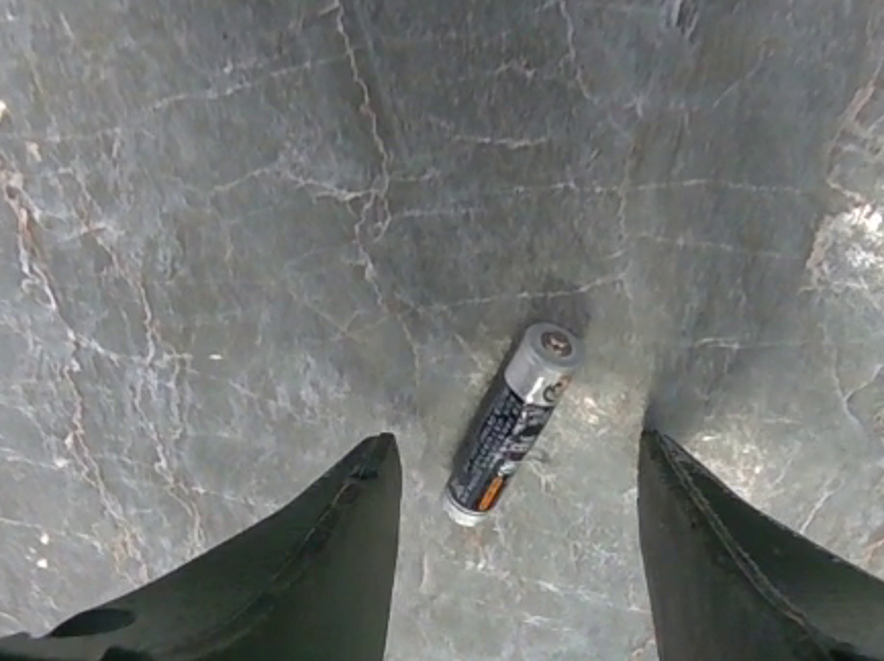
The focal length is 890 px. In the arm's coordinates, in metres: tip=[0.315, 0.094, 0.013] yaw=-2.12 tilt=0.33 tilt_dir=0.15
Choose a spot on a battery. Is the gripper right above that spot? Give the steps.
Battery: pixel (527, 386)
Spot straight below the gripper: (518, 454)
Gap right in the picture ≈ 0.001 m
Gap up in the picture ≈ 0.015 m
Picture right, in the arm's axes = (cos(yaw), sin(yaw)) = (cos(-2.12), sin(-2.12)) = (-0.522, -0.853)
Picture up, in the arm's axes = (-sin(yaw), cos(yaw)) = (0.853, -0.522)
Move = gap right * picture right + gap up * picture up = 0.001 * (-0.522, -0.853) + 0.015 * (0.853, -0.522) = (0.012, -0.009) m
Goal = tip + move = (0.315, 0.094) + (0.012, -0.009) = (0.327, 0.085) m
Length of the move = sqrt(0.012^2 + (-0.009)^2) = 0.015 m
Lined up (within 0.02 m)? 0.015 < 0.02, so yes
